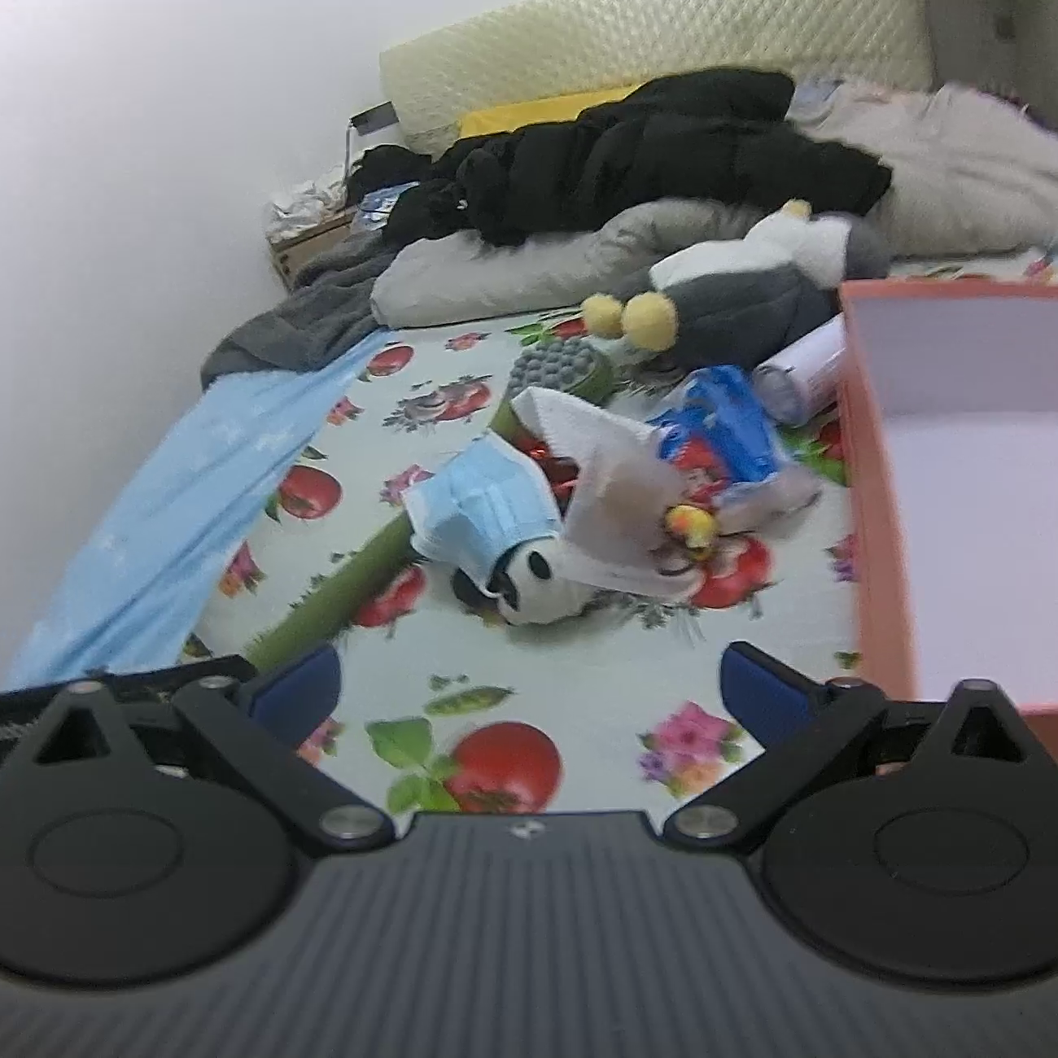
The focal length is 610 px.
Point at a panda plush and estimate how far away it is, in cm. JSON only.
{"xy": [527, 589], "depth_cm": 36.4}
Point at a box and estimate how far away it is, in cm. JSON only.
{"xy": [1007, 420], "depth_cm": 37.8}
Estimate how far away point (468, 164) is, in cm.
77.5
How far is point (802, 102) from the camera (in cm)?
88.3
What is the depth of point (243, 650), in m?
0.42
